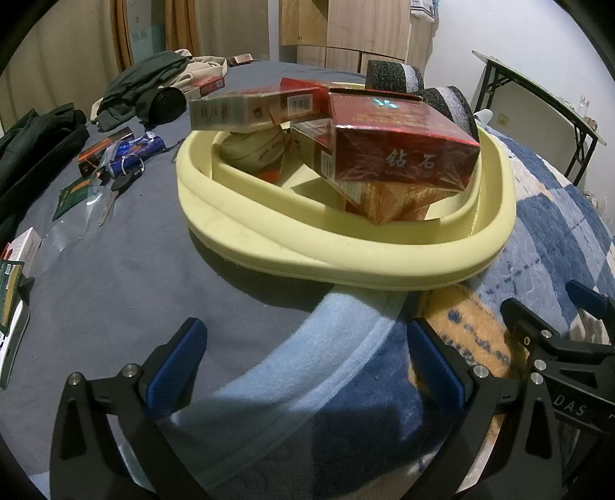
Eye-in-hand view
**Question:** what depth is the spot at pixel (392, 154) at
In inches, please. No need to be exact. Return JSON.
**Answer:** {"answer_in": 3}

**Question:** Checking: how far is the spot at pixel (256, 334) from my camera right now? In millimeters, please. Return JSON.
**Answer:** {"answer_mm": 106}

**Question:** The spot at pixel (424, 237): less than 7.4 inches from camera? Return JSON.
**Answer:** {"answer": true}

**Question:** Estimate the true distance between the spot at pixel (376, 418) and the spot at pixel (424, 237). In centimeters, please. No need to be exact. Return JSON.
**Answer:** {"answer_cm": 9}

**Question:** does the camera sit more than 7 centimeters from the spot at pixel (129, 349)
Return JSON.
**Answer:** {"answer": true}

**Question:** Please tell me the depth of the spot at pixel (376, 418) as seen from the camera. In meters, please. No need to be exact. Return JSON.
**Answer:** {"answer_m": 0.08}

